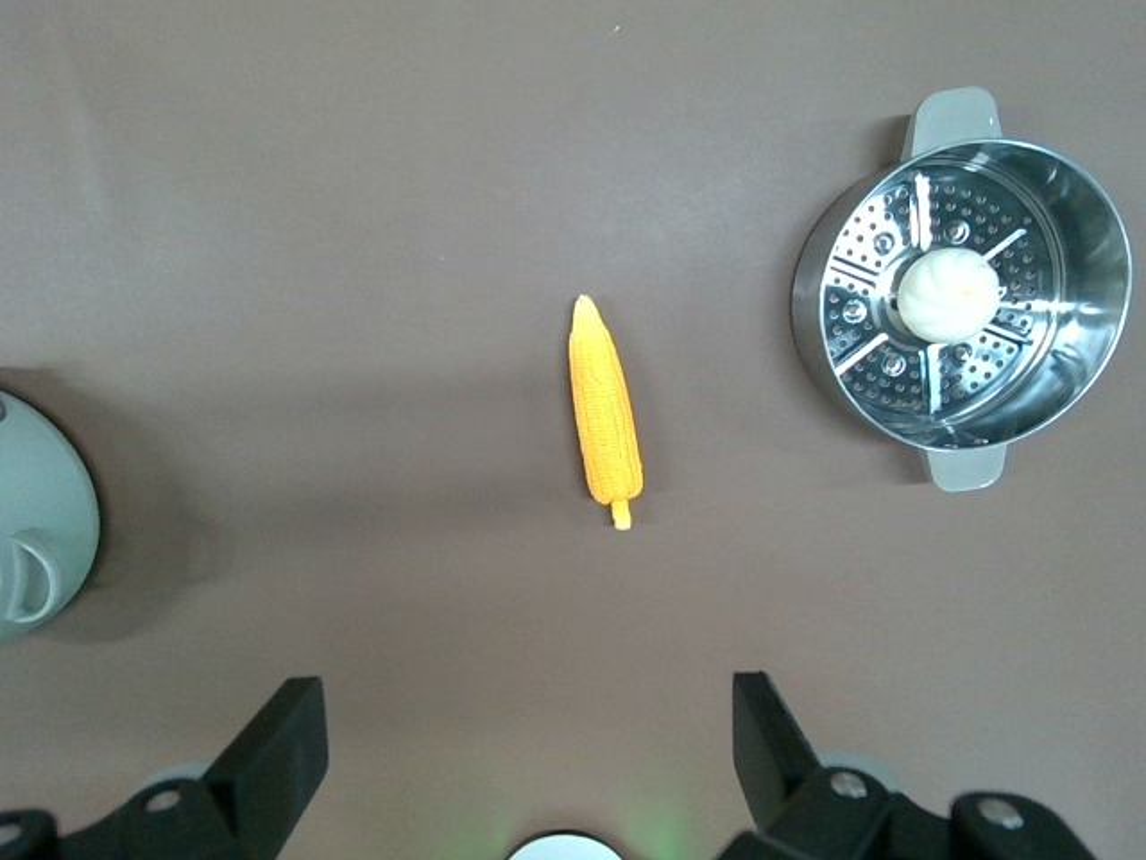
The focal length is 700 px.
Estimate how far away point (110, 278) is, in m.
0.61
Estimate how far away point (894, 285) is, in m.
0.60
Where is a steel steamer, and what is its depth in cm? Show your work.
Location: (967, 296)
Opposite edges: (846, 192), (1085, 389)
Apparent size = √((1085 - 846)² + (389 - 192)²) = 310 px
True size ≈ 25.3 cm
Depth = focal length · true size / apparent size = 700 · 25.3 / 310 = 57.1 cm
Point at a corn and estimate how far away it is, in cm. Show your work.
Location: (607, 420)
Opposite edges: (582, 296), (624, 529)
Apparent size = √((624 - 582)² + (529 - 296)²) = 237 px
True size ≈ 20.8 cm
Depth = focal length · true size / apparent size = 700 · 20.8 / 237 = 61.4 cm
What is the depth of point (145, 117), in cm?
58.0
